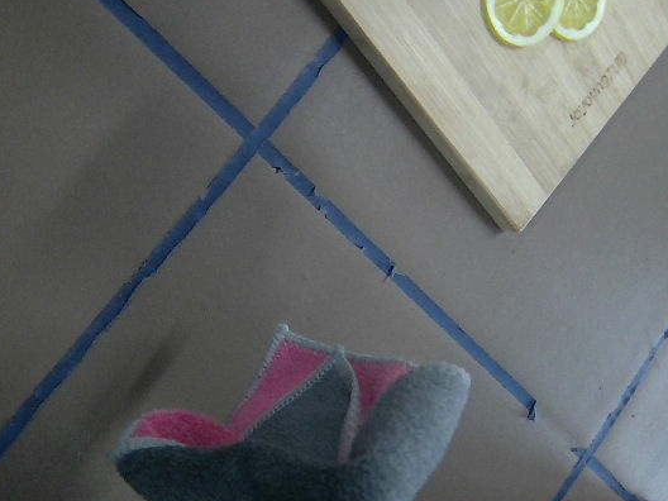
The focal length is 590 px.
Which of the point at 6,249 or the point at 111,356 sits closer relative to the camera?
the point at 6,249

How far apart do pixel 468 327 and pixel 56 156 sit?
0.965 feet

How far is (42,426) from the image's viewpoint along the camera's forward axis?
0.32 metres

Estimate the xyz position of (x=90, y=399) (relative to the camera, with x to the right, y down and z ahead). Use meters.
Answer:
(-0.140, 0.085, 0.331)

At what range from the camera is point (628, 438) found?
0.52 metres

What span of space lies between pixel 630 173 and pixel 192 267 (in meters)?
0.35

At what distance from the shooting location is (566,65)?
0.41 metres

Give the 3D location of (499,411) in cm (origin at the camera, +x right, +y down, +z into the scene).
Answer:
(12.6, 12.4, 45.1)

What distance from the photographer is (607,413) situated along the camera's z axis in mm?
503

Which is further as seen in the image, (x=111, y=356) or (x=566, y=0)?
(x=566, y=0)

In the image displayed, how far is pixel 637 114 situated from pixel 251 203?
319 mm

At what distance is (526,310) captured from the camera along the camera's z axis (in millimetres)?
450

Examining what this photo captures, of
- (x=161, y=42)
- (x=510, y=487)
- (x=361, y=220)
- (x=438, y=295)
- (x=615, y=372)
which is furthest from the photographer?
(x=615, y=372)

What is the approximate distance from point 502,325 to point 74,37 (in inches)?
13.39

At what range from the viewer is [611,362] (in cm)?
49.6

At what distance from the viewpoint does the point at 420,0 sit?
1.178 feet

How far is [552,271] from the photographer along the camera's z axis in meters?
0.46

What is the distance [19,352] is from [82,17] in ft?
0.60

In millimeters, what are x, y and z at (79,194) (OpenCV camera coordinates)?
(-140, -31, 320)

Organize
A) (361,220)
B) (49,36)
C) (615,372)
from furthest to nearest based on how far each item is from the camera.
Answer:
(615,372), (361,220), (49,36)

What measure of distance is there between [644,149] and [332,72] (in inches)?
10.86

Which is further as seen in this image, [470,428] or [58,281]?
[470,428]

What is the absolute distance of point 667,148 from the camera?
1.614 ft
